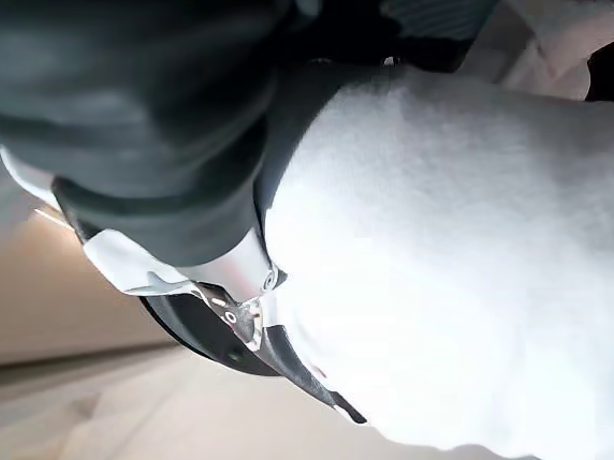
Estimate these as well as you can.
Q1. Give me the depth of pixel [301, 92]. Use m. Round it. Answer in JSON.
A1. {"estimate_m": 0.09}

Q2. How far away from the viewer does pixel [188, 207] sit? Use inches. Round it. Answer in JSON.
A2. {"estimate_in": 3}

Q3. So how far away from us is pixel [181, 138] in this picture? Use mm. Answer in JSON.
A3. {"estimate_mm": 65}

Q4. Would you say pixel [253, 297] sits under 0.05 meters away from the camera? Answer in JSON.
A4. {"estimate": false}

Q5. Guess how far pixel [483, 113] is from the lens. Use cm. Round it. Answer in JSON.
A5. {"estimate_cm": 9}

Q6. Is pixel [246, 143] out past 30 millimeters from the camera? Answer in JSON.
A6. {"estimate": true}

